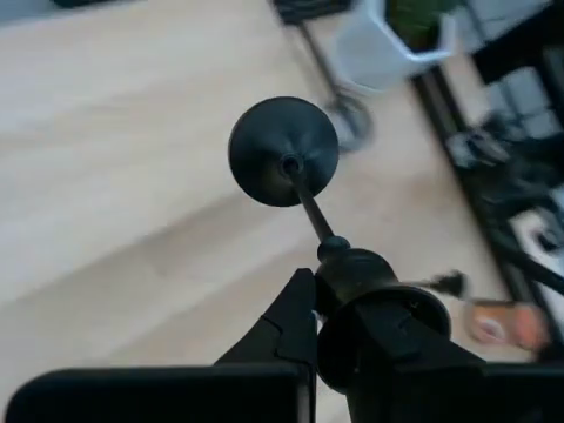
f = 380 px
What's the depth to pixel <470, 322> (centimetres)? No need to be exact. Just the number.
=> 65
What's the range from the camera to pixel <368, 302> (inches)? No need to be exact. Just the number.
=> 3
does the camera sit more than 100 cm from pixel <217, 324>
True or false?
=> false
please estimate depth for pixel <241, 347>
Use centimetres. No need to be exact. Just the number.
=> 6
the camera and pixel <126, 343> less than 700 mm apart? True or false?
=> true
